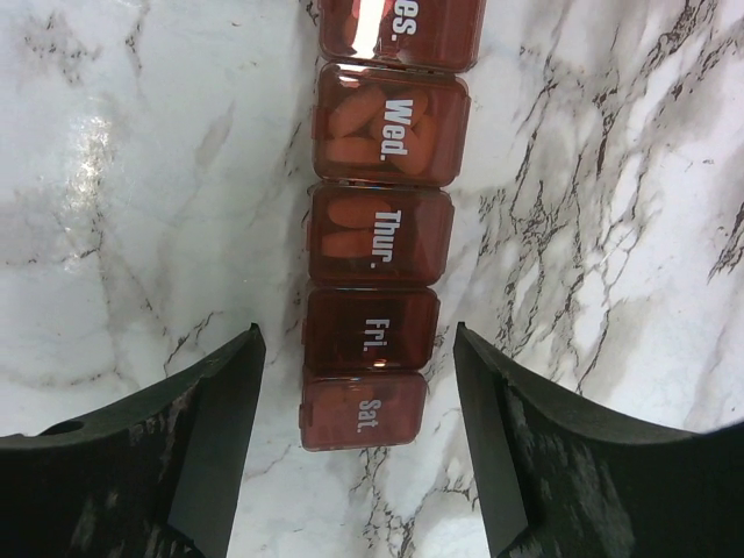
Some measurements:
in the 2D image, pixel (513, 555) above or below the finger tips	below
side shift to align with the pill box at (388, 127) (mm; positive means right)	+10
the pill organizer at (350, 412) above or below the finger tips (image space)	below
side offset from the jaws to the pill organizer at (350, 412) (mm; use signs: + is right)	-2
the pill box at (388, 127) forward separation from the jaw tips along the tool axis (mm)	23
